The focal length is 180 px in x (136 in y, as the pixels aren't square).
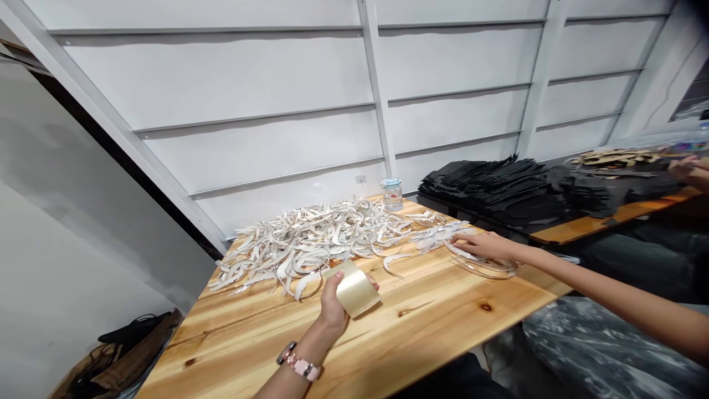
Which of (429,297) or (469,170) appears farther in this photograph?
(469,170)

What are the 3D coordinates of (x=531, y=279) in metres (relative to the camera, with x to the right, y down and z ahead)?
(0.337, 0.203, 0.336)

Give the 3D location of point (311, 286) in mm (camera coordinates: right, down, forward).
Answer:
(-105, 271, 411)

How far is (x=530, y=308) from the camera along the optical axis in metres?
0.286

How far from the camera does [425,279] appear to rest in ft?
1.227

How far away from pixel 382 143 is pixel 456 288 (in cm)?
77.7

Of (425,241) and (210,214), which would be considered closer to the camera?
(425,241)

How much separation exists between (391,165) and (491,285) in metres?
0.705

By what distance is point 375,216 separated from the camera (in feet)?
2.151

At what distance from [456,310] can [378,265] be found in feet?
0.603

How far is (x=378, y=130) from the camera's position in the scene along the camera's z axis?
2.669 ft

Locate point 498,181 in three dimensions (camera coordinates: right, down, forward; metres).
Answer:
(0.456, -0.082, 0.561)

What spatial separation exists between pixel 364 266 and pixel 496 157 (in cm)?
123.0

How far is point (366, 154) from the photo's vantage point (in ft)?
2.796

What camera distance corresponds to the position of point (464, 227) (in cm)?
53.6

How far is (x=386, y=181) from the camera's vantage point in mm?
674

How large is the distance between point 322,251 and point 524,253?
18.04 inches

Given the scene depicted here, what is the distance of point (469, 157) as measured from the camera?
1054 millimetres

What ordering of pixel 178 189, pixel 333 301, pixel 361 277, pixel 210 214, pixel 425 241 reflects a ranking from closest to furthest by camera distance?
pixel 333 301
pixel 361 277
pixel 425 241
pixel 178 189
pixel 210 214

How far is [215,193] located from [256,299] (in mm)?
599

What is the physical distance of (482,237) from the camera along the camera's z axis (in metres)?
0.390

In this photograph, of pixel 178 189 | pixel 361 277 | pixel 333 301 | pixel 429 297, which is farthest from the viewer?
pixel 178 189

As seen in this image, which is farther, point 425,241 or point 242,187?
point 242,187
